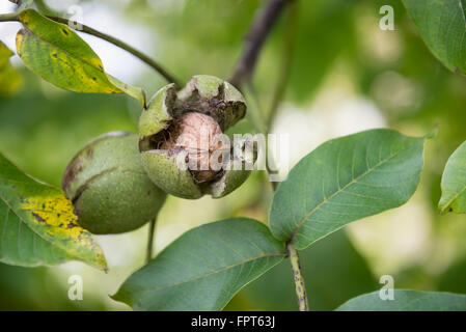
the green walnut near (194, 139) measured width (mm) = 51
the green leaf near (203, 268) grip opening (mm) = 36
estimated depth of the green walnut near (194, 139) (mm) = 298
